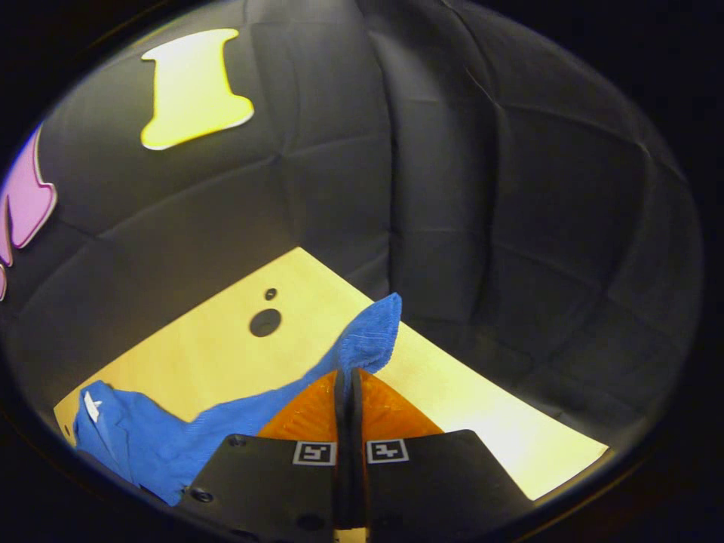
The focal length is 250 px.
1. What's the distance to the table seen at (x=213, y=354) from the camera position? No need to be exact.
about 27 cm
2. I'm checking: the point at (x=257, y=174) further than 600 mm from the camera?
no
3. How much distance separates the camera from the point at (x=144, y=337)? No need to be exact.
about 31 cm
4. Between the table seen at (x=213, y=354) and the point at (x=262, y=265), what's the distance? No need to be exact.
about 23 cm
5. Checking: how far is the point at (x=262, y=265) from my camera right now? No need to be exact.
about 44 cm
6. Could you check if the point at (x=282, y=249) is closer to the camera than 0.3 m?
no
